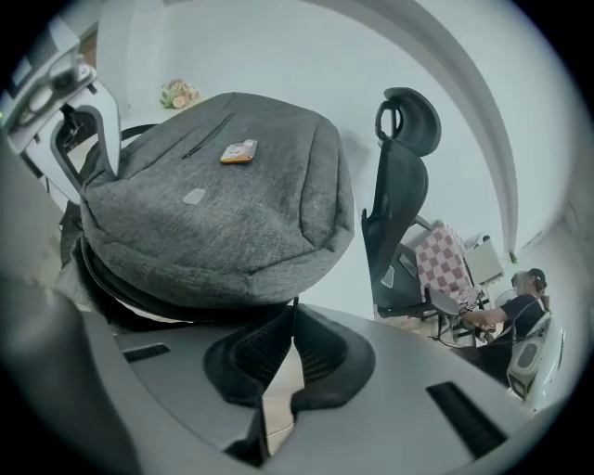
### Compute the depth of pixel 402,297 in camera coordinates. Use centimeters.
Around 63.2 centimetres

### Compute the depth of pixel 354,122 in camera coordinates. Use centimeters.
Around 55.0 centimetres

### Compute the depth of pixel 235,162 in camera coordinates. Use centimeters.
Around 15.2 centimetres

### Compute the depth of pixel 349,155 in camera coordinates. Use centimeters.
Around 68.4 centimetres

